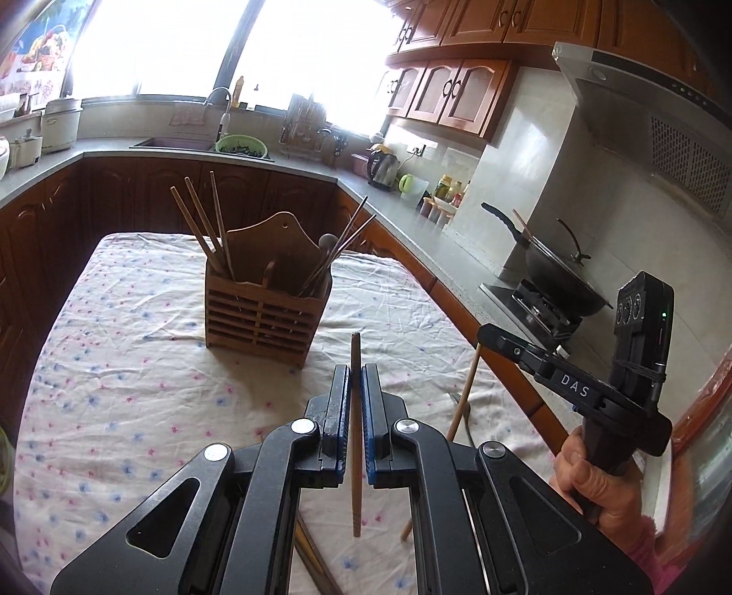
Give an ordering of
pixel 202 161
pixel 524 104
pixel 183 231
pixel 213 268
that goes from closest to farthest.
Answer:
pixel 213 268 < pixel 524 104 < pixel 202 161 < pixel 183 231

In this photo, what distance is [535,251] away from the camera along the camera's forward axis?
670 mm

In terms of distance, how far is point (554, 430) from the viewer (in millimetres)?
444

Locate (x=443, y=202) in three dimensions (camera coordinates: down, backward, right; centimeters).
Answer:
(-44.2, -118.4, 41.3)

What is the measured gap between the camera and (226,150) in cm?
132.4

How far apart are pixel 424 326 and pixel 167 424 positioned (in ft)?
1.64

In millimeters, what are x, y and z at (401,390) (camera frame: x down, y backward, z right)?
(137, -411, 75)

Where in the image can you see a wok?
[562,279]

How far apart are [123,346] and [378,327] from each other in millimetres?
429

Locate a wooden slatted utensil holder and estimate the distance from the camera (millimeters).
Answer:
[268,311], 324 millimeters

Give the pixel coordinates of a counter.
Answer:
(435, 238)

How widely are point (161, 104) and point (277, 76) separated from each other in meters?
0.83

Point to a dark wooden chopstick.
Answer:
[356, 439]

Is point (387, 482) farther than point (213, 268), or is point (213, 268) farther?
point (213, 268)

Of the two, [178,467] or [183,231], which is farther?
[183,231]

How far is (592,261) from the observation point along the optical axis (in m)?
0.75

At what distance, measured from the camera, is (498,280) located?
2.938ft

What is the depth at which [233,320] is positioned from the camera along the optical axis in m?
0.33

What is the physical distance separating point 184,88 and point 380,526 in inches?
92.24

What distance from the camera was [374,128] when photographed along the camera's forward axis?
6.431 feet

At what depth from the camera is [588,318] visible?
30.69 inches
